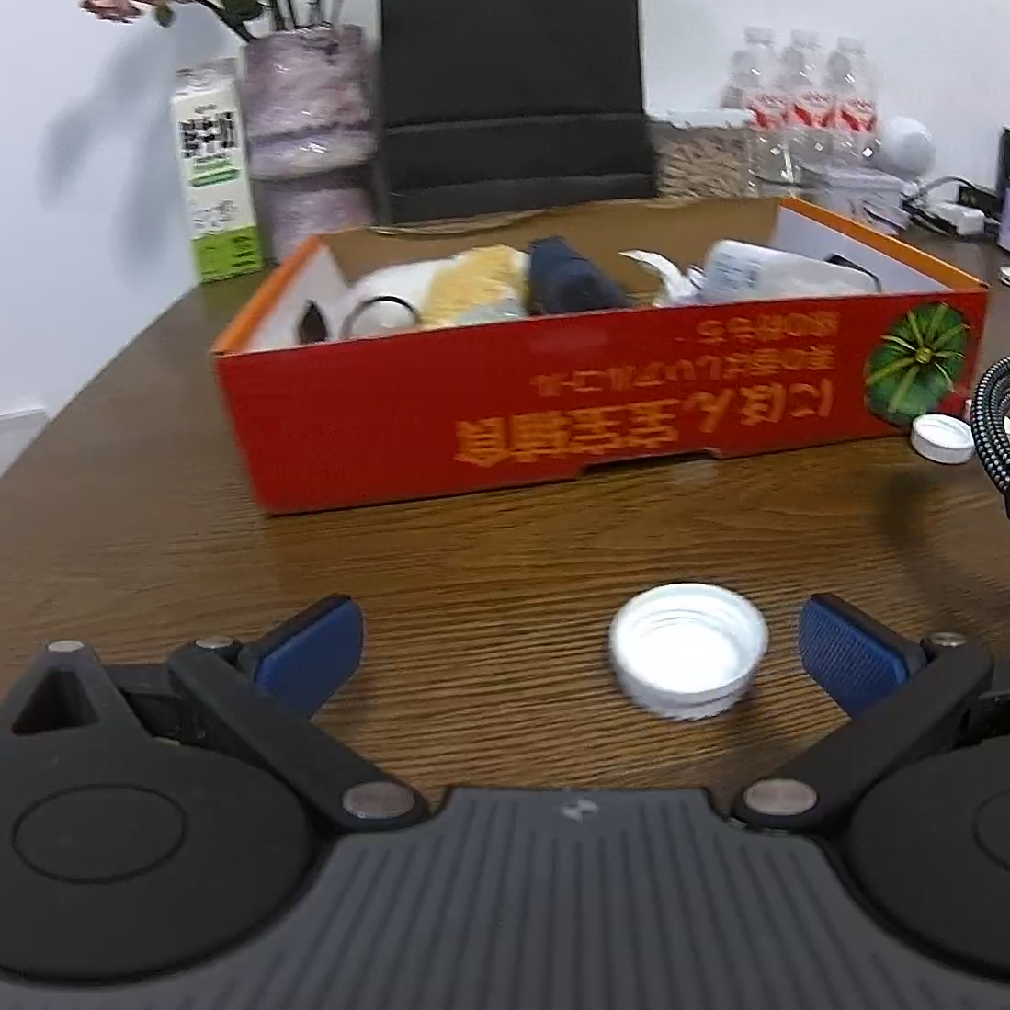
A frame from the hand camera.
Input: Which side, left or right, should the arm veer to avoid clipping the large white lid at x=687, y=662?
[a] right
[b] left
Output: b
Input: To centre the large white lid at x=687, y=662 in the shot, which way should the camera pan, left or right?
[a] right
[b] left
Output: a
